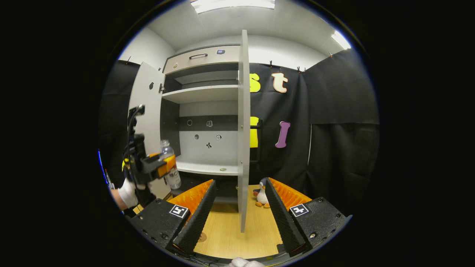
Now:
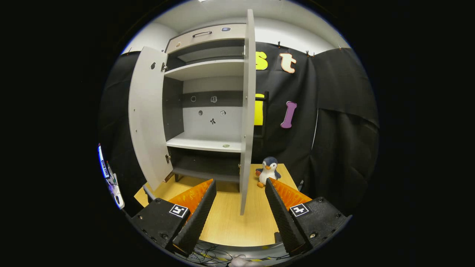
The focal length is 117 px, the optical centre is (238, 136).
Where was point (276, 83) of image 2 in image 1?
[269, 104]
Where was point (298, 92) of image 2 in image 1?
[291, 111]
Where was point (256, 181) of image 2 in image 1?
[255, 201]
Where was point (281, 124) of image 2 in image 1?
[275, 145]
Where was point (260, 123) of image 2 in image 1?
[256, 145]
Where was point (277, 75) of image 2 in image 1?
[270, 96]
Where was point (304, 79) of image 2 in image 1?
[296, 97]
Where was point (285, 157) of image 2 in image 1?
[281, 176]
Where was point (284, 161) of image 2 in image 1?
[280, 179]
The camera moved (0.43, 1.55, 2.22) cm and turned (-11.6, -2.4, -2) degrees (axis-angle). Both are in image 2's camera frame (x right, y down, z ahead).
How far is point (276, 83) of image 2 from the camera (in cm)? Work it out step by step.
Match in image 1: (269, 104)
Lens distortion: too large to triangulate
Depth by eye: about 89.3 cm
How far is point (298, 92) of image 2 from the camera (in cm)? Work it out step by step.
Match in image 1: (291, 111)
Lens distortion: too large to triangulate
Depth by eye: about 95.0 cm
